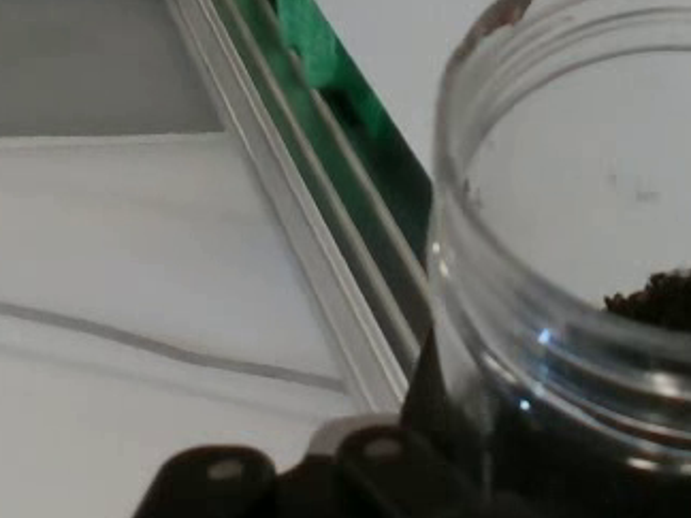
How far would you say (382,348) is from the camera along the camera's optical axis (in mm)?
723

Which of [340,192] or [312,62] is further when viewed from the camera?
[312,62]

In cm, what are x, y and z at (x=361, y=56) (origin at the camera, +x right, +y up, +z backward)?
(0.8, 11.0, -69.6)

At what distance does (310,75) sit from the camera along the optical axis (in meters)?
0.896

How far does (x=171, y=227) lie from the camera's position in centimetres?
88.1

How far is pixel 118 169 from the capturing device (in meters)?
0.912

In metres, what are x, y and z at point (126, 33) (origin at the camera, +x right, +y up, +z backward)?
(-0.177, 0.183, -1.044)

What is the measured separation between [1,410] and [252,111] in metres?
0.279

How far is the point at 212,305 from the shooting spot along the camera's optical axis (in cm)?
83.1

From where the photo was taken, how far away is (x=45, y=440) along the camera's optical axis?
728mm

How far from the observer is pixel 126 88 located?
988 millimetres

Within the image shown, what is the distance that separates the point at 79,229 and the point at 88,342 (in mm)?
102

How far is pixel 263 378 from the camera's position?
0.793 metres

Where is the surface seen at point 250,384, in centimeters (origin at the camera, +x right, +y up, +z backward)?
(-5.7, -7.5, -78.7)

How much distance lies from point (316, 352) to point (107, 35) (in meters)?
0.369

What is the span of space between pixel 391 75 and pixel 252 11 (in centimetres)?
33.8

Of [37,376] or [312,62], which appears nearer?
[37,376]

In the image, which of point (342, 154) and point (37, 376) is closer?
point (37, 376)

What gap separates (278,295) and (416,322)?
0.145 m

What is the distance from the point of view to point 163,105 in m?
0.983

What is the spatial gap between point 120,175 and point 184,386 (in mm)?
199
